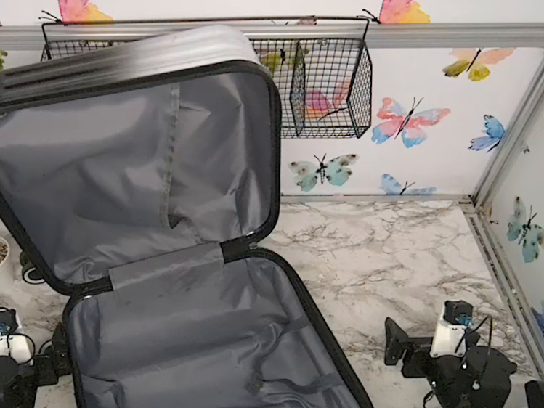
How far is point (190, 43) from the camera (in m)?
0.709
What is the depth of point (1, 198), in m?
0.766
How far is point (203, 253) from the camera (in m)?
0.980
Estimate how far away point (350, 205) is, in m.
1.221
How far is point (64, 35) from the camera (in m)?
0.947
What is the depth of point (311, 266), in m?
1.113
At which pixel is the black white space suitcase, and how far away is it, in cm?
(208, 369), 94.9 cm
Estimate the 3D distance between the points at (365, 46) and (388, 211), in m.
0.413
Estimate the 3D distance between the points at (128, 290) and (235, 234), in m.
0.221
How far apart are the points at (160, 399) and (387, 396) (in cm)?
38.9
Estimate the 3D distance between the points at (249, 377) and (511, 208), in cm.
69.2
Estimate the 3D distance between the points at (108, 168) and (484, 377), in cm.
57.4
